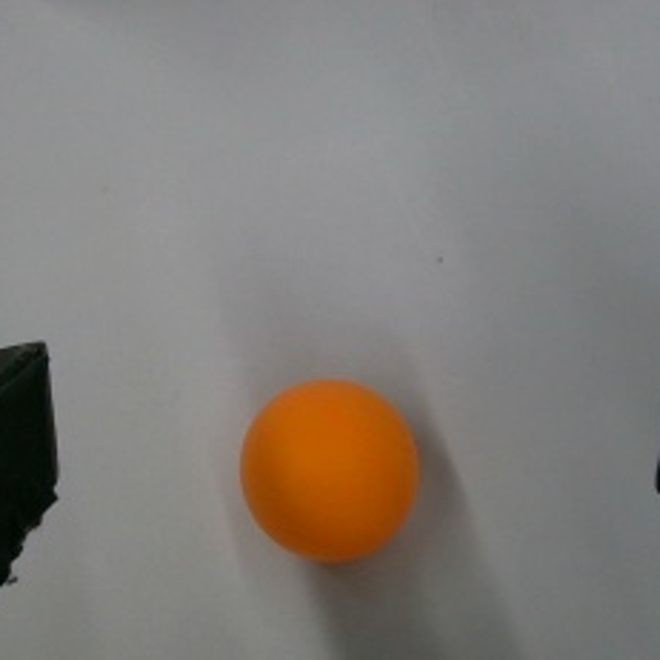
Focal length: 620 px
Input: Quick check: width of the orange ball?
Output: roughly 3.8 centimeters
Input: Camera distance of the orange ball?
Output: Looks like 12.4 centimeters.
